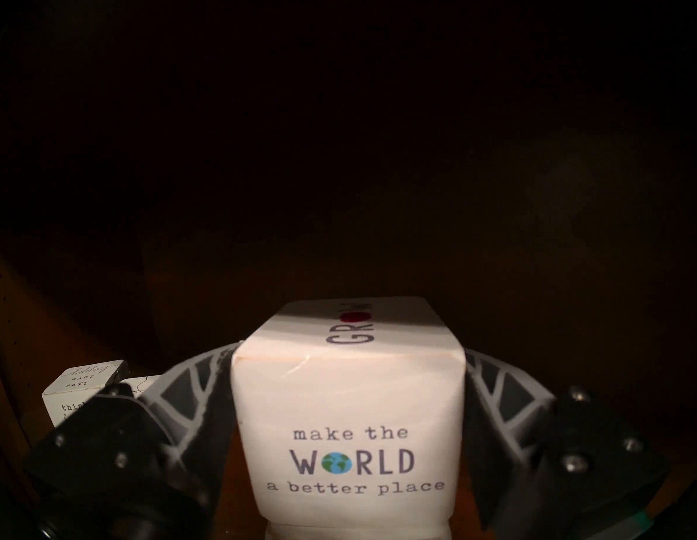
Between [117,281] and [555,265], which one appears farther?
[117,281]

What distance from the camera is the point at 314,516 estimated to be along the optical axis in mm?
93

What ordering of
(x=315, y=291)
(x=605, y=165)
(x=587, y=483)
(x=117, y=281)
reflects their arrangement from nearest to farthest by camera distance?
(x=587, y=483), (x=605, y=165), (x=315, y=291), (x=117, y=281)

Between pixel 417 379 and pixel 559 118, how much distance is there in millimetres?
246

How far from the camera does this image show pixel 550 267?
0.747 ft

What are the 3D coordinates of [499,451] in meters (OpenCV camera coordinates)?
(0.036, 0.043, 0.061)

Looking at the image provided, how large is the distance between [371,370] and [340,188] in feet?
0.789

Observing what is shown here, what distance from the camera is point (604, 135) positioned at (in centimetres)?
18.9

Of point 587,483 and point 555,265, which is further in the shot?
point 555,265

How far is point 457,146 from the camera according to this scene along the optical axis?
241 mm

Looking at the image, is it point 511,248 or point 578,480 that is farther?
point 511,248

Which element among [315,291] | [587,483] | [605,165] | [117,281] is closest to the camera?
[587,483]

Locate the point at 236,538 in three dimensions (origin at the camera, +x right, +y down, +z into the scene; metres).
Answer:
(-0.075, 0.179, 0.156)

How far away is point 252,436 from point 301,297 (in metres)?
0.254

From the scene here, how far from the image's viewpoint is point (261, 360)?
8.8 cm

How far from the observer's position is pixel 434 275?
27.1 centimetres

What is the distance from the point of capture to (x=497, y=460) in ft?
0.205

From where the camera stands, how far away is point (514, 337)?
0.818ft

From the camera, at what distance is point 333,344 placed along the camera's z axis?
93 millimetres

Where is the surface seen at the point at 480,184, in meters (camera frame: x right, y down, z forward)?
(0.114, -0.074, 0.240)

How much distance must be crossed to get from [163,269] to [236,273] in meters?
0.176

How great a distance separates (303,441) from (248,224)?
313mm

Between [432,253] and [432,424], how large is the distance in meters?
0.200
